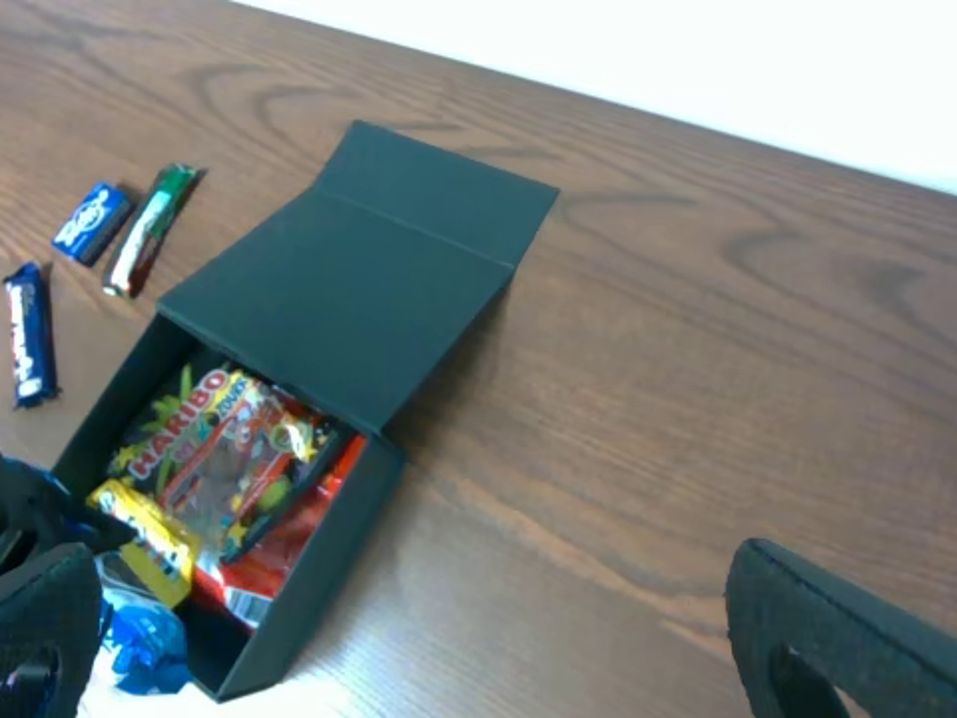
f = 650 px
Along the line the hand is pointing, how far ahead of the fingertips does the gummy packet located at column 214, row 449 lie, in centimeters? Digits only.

30.8

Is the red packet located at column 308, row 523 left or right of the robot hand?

left

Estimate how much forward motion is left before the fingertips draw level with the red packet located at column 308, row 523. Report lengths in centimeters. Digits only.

26.4

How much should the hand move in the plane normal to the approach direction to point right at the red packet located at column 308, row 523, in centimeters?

6.4 left; 20.2 down

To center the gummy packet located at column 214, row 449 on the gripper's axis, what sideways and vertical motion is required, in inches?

5.3 left; 6.9 down

